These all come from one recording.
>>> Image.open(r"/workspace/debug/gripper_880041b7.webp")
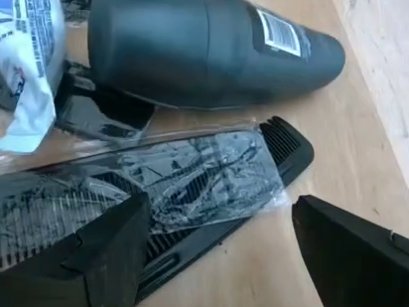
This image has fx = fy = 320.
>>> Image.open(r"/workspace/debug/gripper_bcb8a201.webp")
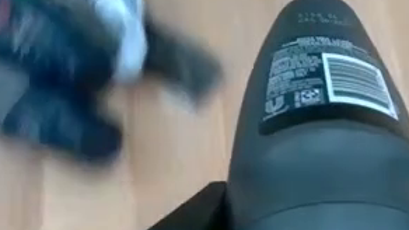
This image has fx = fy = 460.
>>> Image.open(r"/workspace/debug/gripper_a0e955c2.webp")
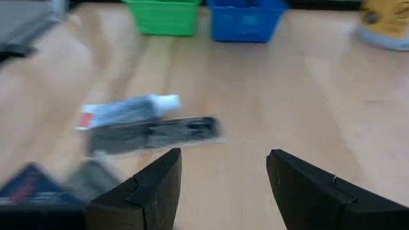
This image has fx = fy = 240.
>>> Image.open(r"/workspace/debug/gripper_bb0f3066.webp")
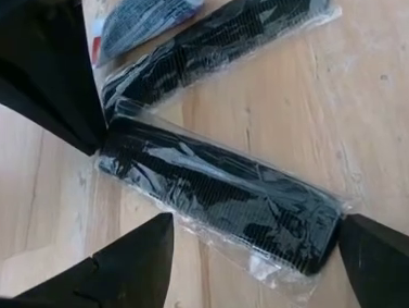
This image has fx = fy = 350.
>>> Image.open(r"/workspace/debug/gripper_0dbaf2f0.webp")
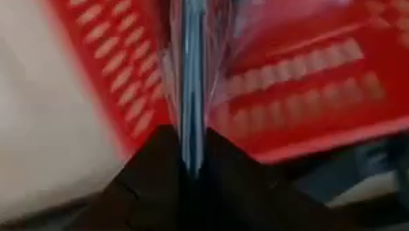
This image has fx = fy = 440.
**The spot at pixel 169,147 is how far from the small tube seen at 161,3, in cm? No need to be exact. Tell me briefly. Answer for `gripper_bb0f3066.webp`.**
Close to 7cm.

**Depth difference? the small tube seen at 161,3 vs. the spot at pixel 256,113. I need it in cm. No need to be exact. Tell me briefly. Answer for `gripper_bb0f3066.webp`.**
By about 4cm.

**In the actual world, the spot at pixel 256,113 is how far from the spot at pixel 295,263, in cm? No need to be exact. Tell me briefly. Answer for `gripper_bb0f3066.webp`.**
Around 5cm.

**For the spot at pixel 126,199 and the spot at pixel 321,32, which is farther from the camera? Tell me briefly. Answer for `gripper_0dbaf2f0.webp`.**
My answer is the spot at pixel 321,32.

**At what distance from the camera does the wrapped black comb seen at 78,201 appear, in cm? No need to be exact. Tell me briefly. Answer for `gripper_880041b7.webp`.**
11cm.

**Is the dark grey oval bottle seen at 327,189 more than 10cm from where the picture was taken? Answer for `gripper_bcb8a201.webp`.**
no

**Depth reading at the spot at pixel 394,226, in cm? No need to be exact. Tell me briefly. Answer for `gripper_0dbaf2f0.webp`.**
It's 25cm away.

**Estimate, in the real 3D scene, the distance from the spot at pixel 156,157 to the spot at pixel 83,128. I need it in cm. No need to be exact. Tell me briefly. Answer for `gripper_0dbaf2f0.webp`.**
They're about 16cm apart.

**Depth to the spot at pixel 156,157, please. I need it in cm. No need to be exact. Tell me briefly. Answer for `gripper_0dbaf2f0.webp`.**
The spot at pixel 156,157 sits about 9cm away.

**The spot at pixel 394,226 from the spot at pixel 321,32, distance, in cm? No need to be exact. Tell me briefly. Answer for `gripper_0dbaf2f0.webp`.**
12cm

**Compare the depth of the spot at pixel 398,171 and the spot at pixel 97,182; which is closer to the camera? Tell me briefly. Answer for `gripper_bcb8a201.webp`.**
The spot at pixel 398,171 sits closer.

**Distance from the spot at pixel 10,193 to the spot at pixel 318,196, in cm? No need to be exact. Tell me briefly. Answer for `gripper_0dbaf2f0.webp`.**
Approximately 18cm.

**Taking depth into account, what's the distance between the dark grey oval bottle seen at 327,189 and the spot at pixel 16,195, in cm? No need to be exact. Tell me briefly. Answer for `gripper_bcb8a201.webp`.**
It's about 20cm.

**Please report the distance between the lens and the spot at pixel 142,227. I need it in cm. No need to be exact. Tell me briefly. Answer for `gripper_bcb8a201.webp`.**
Close to 22cm.

